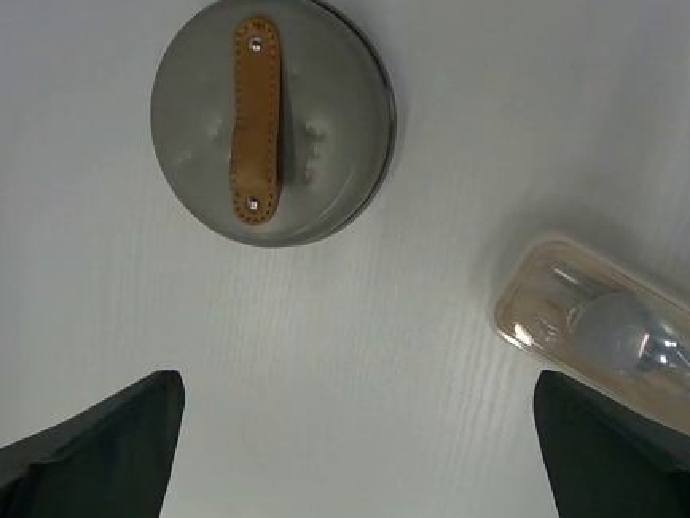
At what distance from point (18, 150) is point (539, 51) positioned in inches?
10.09

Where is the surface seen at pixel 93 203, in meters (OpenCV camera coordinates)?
(-0.127, -0.028, 0.321)

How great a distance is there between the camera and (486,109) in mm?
262

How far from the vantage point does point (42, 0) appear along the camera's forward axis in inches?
11.98

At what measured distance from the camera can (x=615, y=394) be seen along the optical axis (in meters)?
0.245

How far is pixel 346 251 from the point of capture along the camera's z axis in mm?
291

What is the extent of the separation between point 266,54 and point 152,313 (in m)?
0.148

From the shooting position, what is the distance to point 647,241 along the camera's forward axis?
256mm

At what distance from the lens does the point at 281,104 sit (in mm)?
257

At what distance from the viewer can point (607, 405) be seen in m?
0.113

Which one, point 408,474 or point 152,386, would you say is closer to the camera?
point 152,386

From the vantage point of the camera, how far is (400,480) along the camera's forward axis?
1.016 ft

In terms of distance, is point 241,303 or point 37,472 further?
point 241,303

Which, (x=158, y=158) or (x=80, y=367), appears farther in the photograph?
(x=80, y=367)

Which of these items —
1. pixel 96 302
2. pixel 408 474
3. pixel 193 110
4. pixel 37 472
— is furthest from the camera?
pixel 96 302

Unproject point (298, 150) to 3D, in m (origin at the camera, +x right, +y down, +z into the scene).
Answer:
(-0.019, -0.044, 0.261)

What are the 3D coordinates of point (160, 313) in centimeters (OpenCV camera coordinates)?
(-9.6, 2.8, 32.5)

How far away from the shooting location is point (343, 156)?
0.260 meters

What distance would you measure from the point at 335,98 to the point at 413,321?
106 mm

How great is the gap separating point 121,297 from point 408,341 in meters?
0.152

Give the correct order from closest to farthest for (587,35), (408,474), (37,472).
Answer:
(37,472) → (587,35) → (408,474)

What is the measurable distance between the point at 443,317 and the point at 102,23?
209 millimetres

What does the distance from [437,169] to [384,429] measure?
129 millimetres
